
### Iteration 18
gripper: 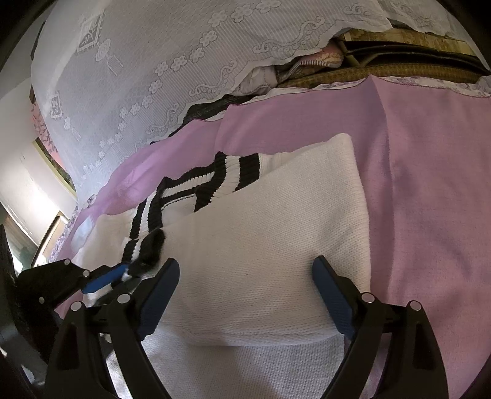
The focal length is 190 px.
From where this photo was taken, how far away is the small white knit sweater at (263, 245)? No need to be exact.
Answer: 5 inches

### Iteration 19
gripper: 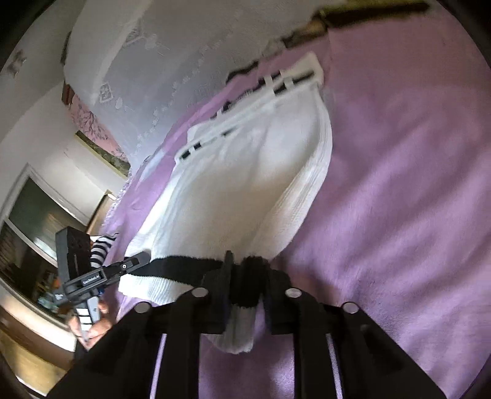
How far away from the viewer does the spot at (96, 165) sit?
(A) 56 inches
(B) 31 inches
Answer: (A) 56 inches
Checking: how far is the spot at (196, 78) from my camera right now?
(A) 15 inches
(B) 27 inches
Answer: (B) 27 inches

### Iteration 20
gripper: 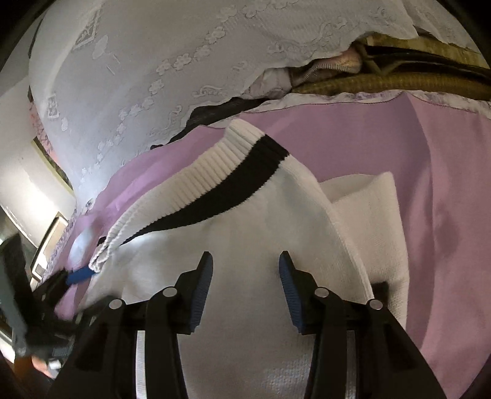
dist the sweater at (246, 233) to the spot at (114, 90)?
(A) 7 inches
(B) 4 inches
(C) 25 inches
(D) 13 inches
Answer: (C) 25 inches
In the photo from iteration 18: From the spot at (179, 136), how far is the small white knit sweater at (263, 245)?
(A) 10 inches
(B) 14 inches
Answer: (B) 14 inches
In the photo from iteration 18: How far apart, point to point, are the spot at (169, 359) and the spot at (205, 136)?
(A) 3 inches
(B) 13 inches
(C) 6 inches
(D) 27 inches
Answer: (B) 13 inches
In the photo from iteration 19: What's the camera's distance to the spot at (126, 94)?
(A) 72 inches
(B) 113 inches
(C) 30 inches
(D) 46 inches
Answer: (C) 30 inches
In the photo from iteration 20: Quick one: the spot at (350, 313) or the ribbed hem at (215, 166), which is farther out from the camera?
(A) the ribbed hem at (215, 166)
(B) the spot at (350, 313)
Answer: (A) the ribbed hem at (215, 166)
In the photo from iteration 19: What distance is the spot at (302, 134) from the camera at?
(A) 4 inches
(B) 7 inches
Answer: (B) 7 inches
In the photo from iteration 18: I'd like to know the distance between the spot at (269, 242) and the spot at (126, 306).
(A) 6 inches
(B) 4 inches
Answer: (B) 4 inches
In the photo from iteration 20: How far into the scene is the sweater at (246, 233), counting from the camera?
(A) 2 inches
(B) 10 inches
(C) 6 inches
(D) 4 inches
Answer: (C) 6 inches
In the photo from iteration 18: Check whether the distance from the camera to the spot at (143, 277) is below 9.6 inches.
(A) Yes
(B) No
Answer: (A) Yes
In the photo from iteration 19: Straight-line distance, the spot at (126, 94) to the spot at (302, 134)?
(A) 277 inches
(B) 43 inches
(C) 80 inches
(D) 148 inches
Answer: (B) 43 inches
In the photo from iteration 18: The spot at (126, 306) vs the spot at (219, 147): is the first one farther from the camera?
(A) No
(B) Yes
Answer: (A) No
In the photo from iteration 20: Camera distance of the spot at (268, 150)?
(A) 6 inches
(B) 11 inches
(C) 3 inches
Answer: (A) 6 inches
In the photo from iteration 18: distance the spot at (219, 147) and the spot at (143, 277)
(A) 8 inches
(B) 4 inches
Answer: (A) 8 inches
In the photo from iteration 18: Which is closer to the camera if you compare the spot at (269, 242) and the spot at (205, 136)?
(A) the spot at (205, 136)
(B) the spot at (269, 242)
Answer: (B) the spot at (269, 242)
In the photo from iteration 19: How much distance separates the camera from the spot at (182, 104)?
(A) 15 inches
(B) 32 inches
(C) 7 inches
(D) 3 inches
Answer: (B) 32 inches
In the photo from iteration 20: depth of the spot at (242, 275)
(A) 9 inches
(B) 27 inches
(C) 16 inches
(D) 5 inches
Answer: (D) 5 inches
